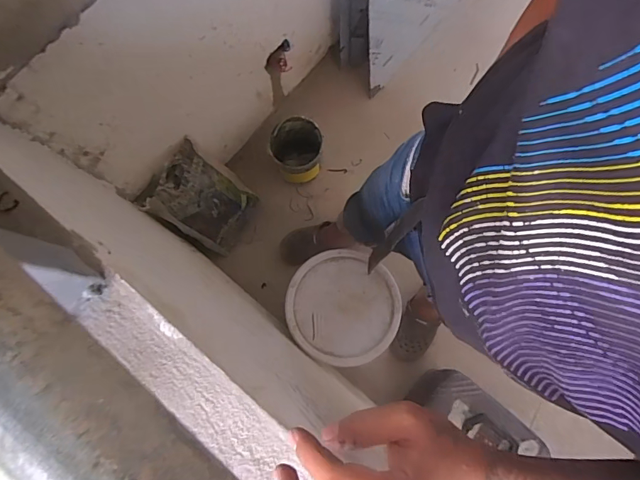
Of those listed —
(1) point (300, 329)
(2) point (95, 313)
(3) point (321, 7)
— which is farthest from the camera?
(3) point (321, 7)

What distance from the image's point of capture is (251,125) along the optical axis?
1.431 m

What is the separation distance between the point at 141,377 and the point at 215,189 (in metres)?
0.915

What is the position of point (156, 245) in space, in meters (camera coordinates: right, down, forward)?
(-0.475, 0.015, 1.215)

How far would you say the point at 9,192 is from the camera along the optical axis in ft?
1.452

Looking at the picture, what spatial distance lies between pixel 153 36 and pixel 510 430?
1.223m

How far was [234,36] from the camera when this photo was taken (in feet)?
3.347

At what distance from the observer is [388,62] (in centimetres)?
141.1

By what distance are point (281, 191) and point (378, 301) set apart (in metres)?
0.557

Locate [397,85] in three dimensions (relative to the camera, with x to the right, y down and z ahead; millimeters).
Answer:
(272, -546, 1482)

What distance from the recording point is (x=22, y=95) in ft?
2.252

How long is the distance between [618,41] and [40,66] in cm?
78.5

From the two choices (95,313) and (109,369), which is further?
(95,313)

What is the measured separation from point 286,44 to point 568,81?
115.7 centimetres

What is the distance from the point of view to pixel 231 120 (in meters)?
1.298

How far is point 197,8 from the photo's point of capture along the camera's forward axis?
0.853m

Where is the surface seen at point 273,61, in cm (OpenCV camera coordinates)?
(-13.8, -53.3, 125.0)

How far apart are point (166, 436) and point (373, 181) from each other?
2.108ft

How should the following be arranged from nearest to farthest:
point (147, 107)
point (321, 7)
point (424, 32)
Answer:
point (147, 107) → point (321, 7) → point (424, 32)

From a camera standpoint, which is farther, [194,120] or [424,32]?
[424,32]

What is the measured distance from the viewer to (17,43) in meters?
0.540

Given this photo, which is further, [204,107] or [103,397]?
[204,107]

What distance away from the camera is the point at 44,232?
0.421m
